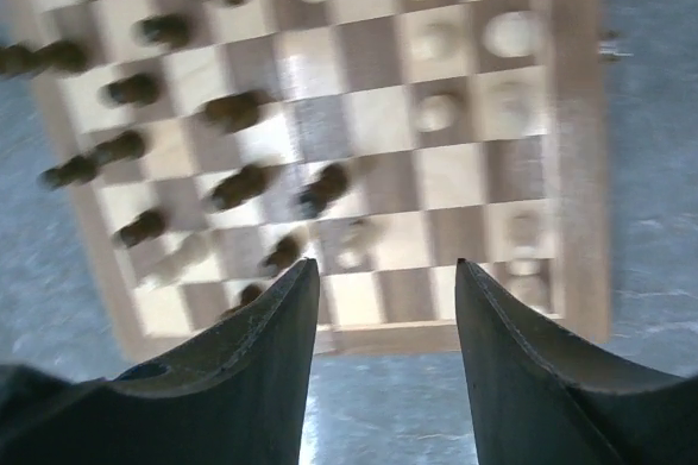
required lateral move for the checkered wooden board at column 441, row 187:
Right.
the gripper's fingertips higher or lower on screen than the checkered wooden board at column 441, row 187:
Lower.
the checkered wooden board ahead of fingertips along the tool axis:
8.5 centimetres.
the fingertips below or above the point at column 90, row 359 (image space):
Above.
